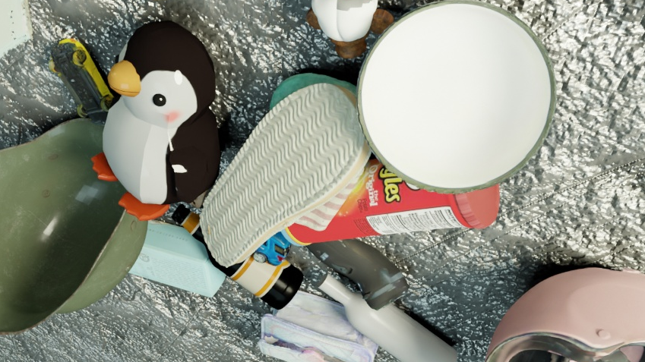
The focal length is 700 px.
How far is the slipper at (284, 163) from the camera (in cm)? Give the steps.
Edges: (200, 224), (357, 113)
True size across the view ≈ 19.1 cm
Apparent size = √((357 − 200)² + (224 − 113)²) = 192 px
Depth = focal length × true size / apparent size = 700 × 19.1 / 192 = 69.6 cm
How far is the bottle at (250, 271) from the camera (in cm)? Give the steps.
Edges: (172, 213), (295, 294)
True size across the view ≈ 18.7 cm
Apparent size = √((295 − 172)² + (294 − 213)²) = 147 px
Depth = focal length × true size / apparent size = 700 × 18.7 / 147 = 89.0 cm
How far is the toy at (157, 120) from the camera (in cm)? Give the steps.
Edges: (178, 24), (143, 220)
True size across the view ≈ 20.5 cm
Apparent size = √((178 − 143)² + (220 − 24)²) = 199 px
Depth = focal length × true size / apparent size = 700 × 20.5 / 199 = 72.1 cm
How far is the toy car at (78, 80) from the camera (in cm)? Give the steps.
Edges: (57, 43), (104, 121)
True size across the view ≈ 10.3 cm
Apparent size = √((104 − 57)² + (121 − 43)²) = 91 px
Depth = focal length × true size / apparent size = 700 × 10.3 / 91 = 79.2 cm
